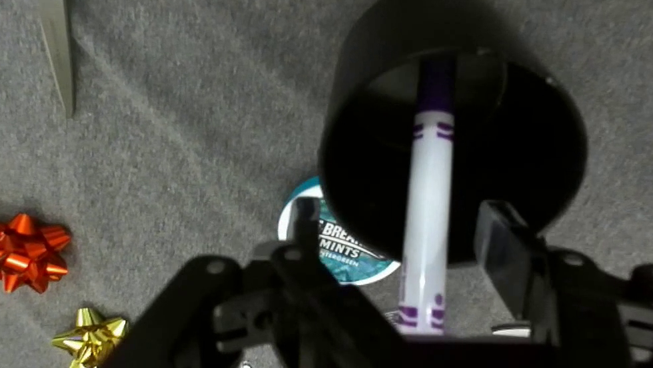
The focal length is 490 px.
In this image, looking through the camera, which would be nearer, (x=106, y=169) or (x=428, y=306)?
(x=428, y=306)

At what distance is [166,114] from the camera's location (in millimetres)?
274

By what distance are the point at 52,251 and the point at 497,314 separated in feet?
1.00

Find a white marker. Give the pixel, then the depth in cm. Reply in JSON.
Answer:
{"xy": [428, 201], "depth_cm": 17.4}

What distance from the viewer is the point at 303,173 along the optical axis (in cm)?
28.8

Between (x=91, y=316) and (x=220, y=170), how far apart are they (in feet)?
0.59

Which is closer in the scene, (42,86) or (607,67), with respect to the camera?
(607,67)

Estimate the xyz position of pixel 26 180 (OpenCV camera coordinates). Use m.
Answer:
(-0.193, -0.002, 0.312)

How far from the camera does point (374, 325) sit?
0.09 meters

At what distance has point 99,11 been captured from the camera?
24.5cm

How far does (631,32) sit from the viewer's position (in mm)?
226

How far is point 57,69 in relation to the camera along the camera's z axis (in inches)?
10.18

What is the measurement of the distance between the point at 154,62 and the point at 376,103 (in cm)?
12.0

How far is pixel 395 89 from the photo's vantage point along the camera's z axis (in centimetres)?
23.4

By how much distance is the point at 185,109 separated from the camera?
0.890ft

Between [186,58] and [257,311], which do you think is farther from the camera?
[186,58]

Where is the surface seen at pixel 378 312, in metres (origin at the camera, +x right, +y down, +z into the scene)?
(0.010, 0.025, 0.095)
